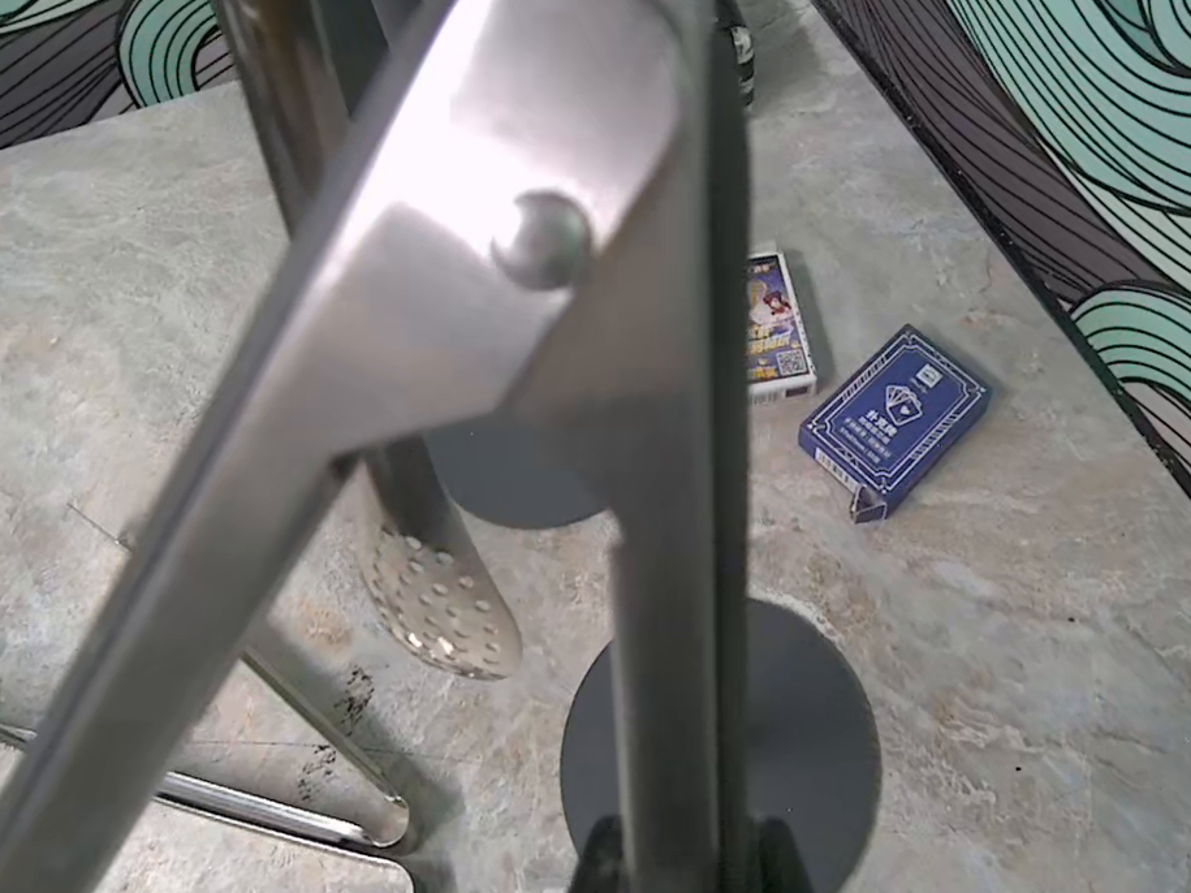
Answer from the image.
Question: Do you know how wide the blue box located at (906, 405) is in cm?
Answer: Around 6.4 cm across.

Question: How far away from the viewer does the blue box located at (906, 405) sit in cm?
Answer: The blue box located at (906, 405) sits about 48.2 cm away.

